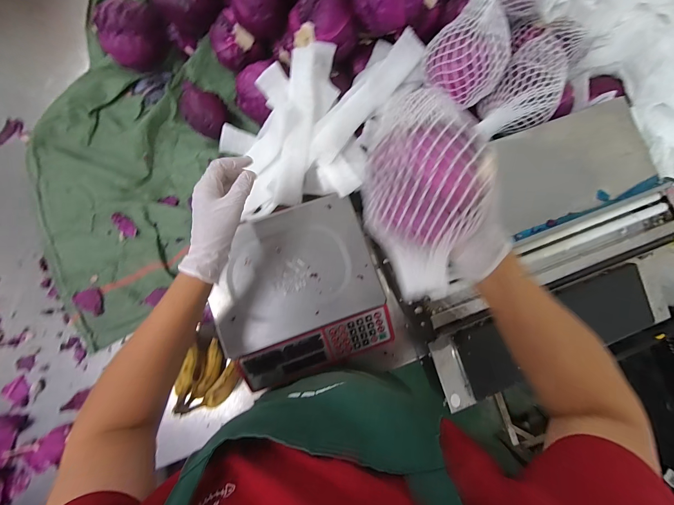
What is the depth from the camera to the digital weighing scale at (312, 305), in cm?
54.3
